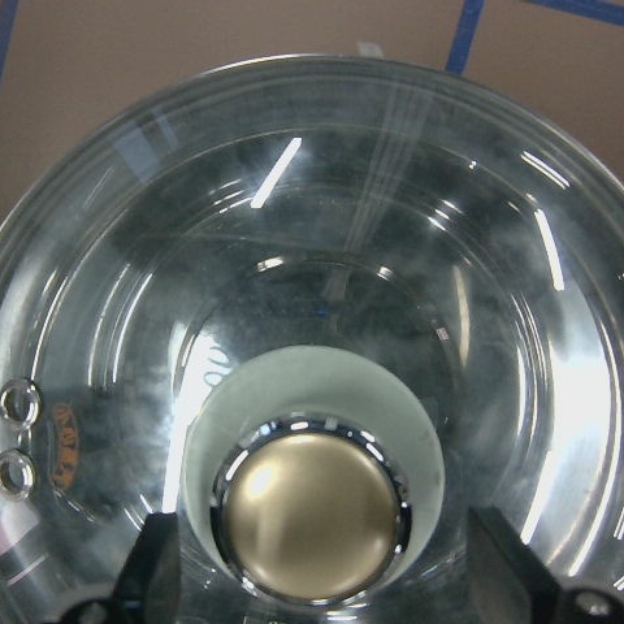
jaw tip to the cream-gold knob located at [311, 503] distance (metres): 0.033
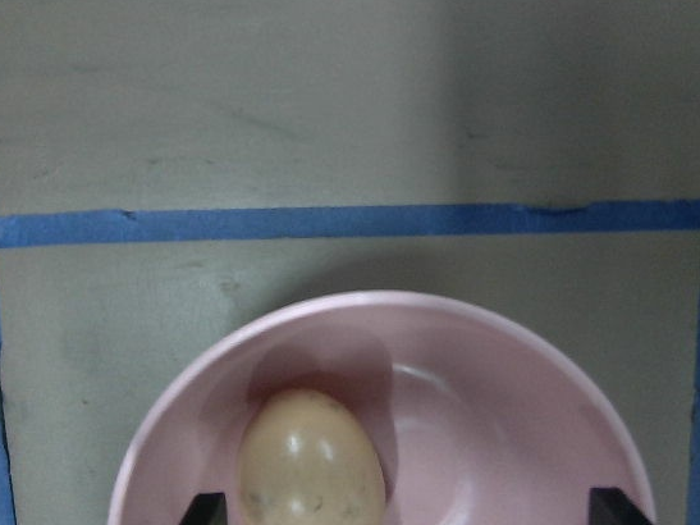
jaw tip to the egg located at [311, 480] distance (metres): 0.025
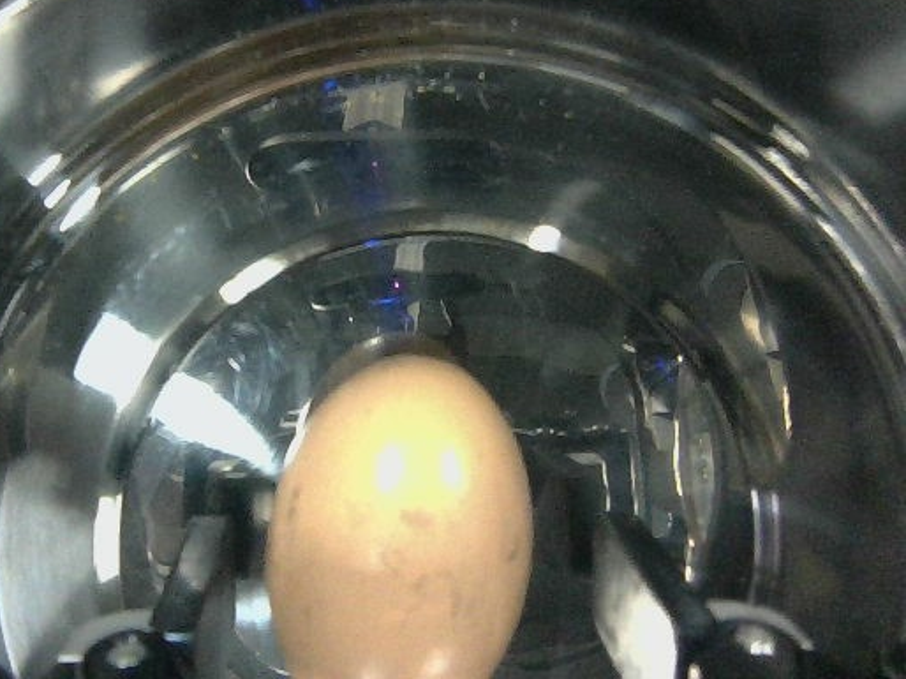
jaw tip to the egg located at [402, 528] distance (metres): 0.045
